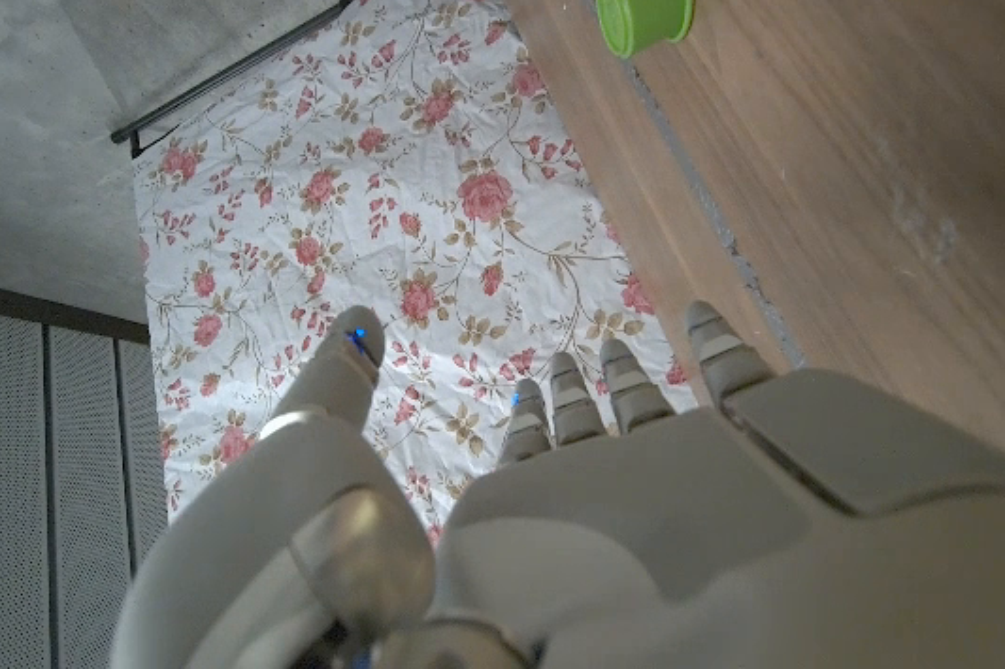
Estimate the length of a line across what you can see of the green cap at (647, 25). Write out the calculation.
Physical span: about 4.7 cm
Edges: (600, 25), (691, 25)
Span in the image = 691 - 600 = 91 px
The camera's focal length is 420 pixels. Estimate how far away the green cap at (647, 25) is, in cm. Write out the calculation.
Distance = focal length * physical span / span in the image = 420 * 4.7 / 91 = 21.7 cm
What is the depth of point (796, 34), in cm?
15.9
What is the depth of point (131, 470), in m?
1.310
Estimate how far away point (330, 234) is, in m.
0.703
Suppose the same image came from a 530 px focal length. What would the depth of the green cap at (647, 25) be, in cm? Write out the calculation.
Distance = focal length * physical span / span in the image = 530 * 4.7 / 91 = 27.4 cm
